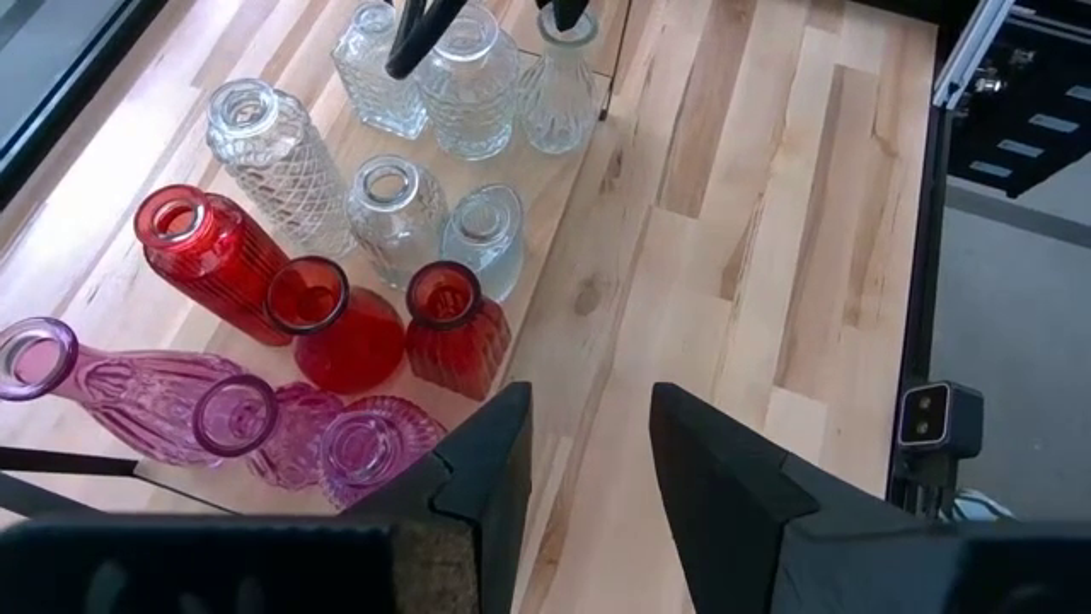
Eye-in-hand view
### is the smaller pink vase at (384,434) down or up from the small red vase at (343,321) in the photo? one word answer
down

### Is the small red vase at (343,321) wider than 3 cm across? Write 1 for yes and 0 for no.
1

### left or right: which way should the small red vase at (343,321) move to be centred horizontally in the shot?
right

